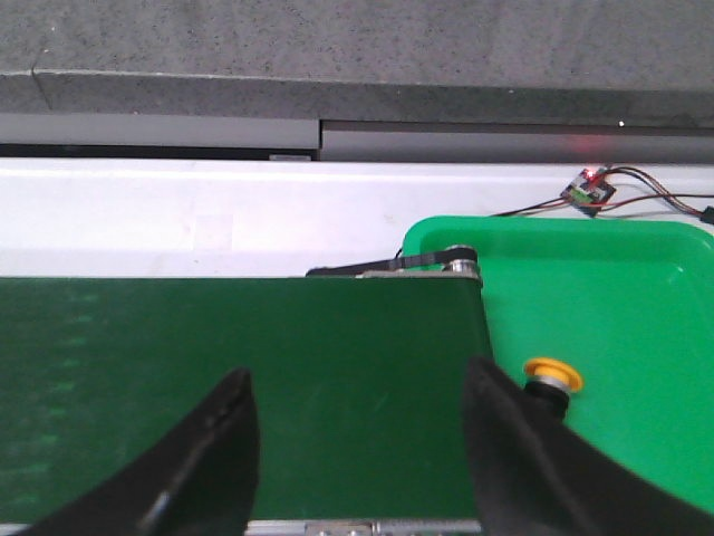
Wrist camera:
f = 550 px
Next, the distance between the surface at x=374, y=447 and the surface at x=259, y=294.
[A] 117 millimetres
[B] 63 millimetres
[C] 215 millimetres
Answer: A
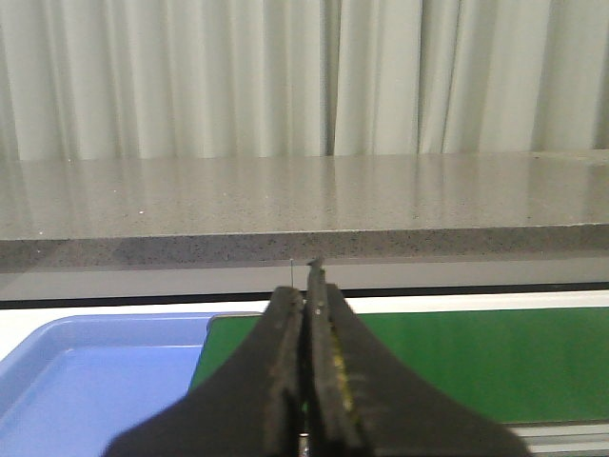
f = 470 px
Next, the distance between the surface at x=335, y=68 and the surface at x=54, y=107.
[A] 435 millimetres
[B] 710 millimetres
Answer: B
